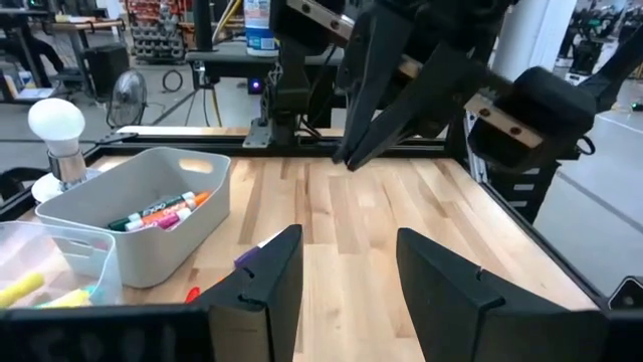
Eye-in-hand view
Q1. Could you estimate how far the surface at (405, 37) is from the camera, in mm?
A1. around 164 mm

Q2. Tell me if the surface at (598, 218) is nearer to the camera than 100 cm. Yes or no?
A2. no

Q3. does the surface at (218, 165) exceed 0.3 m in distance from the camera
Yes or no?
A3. yes

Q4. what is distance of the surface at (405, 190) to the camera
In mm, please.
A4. around 559 mm

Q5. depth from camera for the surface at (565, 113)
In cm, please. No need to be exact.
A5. around 16 cm

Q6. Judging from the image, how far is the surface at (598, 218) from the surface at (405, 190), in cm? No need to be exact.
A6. around 205 cm

